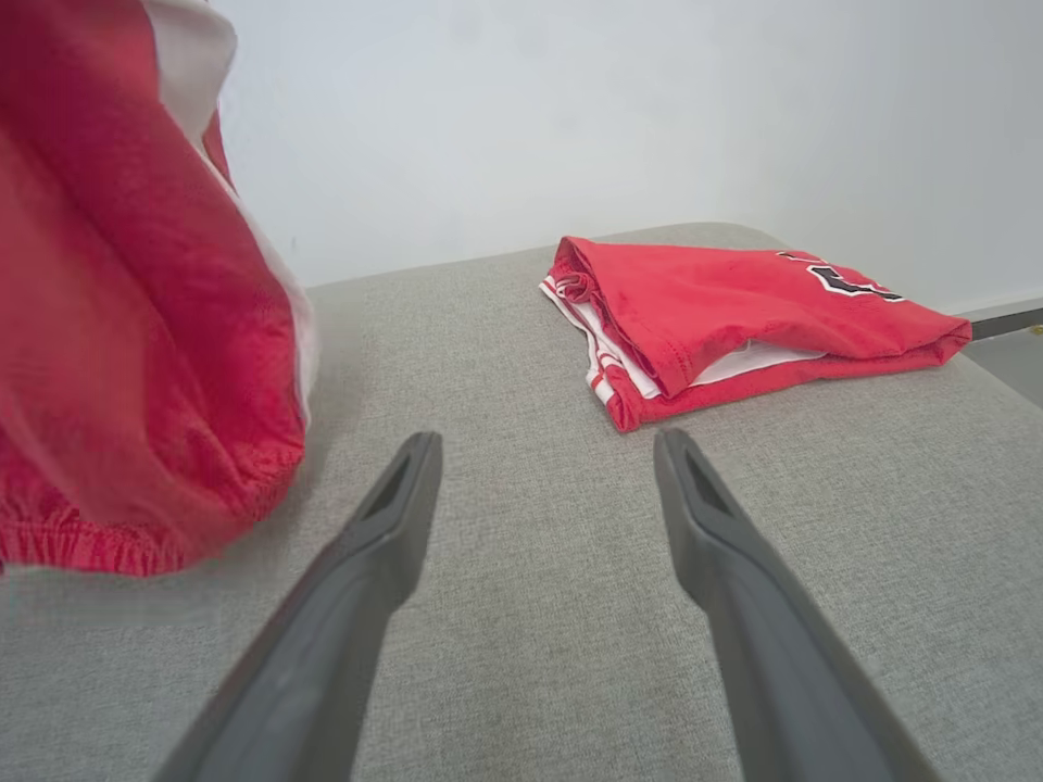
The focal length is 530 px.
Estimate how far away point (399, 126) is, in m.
0.555
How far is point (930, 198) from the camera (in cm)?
71.9
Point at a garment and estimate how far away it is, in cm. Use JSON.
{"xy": [718, 327], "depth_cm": 25.9}
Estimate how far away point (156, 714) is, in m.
0.180
